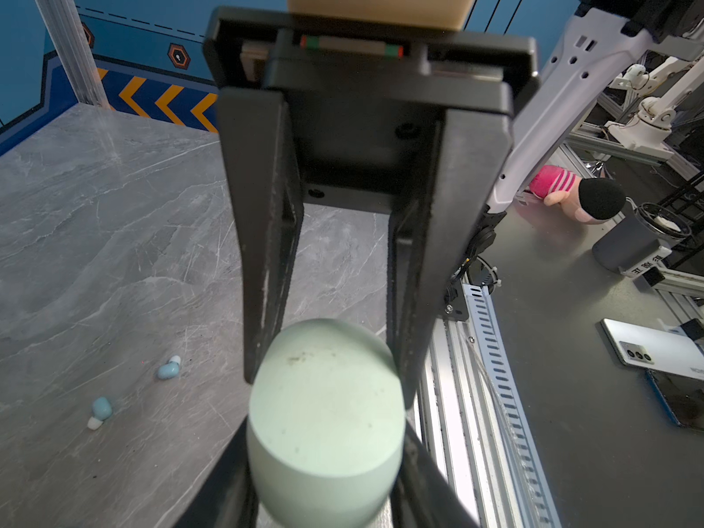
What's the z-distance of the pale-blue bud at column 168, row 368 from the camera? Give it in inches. Approx. 12.4 in
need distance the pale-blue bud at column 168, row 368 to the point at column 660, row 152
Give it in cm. Approx. 145.6 cm
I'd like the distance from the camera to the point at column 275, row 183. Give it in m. Approx. 0.083 m
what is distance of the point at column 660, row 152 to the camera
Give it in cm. Approx. 104.0 cm
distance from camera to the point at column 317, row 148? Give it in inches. Approx. 4.2 in
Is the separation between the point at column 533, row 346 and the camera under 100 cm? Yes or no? Yes
